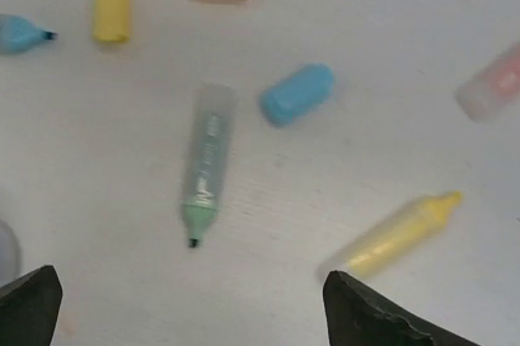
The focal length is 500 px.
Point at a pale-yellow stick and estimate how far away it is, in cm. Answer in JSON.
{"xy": [392, 235], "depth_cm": 31.2}
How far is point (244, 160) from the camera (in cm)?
32.4
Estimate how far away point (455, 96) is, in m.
0.330
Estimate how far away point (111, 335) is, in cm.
31.6
